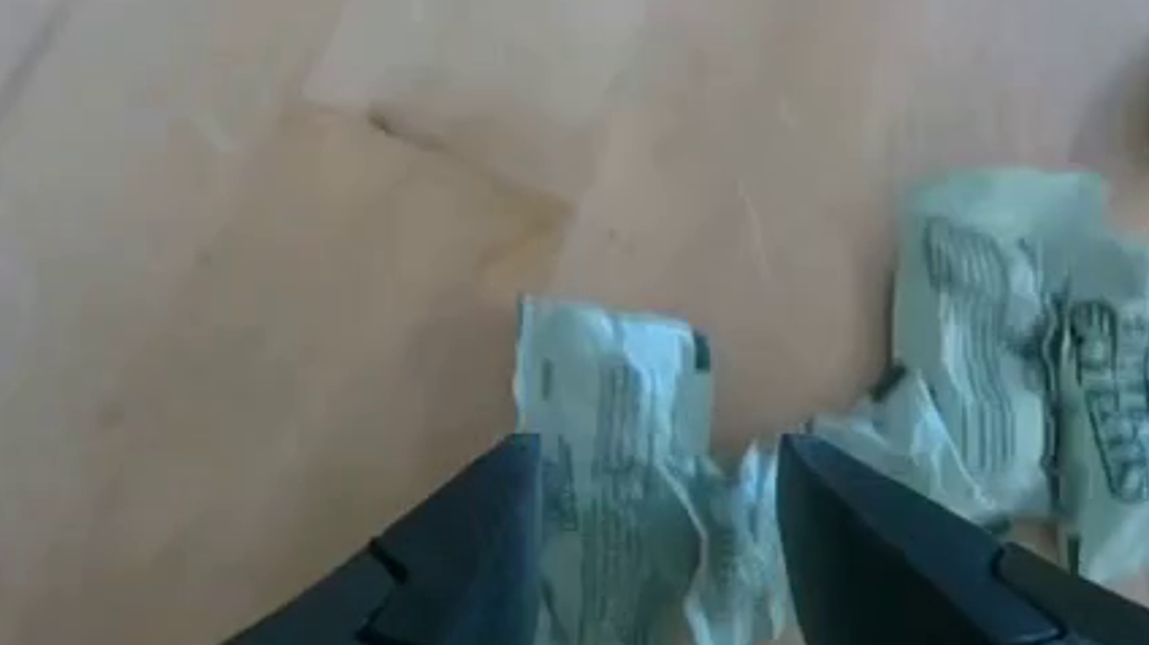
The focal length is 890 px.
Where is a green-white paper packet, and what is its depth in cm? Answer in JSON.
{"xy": [1134, 432], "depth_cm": 13.3}
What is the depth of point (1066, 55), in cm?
15.5
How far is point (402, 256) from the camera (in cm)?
12.5
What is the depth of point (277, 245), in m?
0.122
